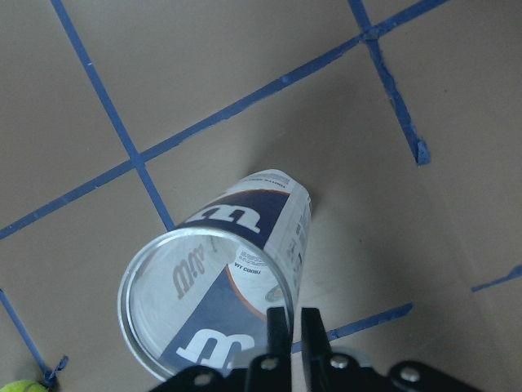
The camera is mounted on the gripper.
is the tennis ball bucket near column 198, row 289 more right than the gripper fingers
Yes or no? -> No
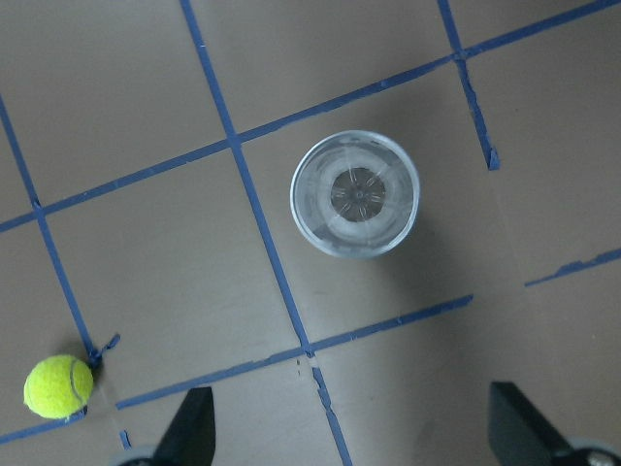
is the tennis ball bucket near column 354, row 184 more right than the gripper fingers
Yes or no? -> Yes
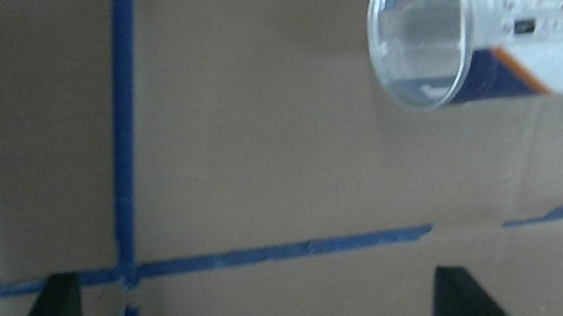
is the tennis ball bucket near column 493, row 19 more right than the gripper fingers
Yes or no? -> Yes
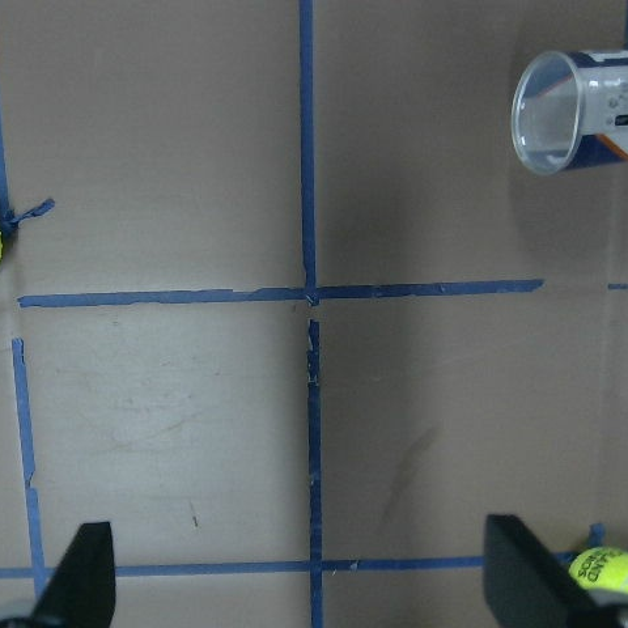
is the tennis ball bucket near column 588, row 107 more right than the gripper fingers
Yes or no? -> Yes
